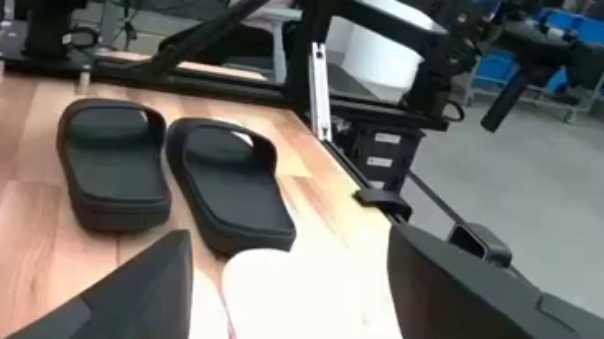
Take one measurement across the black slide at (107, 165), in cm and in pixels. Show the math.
Physical size ≈ 8.6 cm
Endpoints: (64, 168), (161, 162)
Size in pixels = √((161 − 64)² + (168 − 162)²) = 97 px
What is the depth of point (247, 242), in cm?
41.2
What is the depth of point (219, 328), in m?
0.346
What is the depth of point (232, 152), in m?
0.557
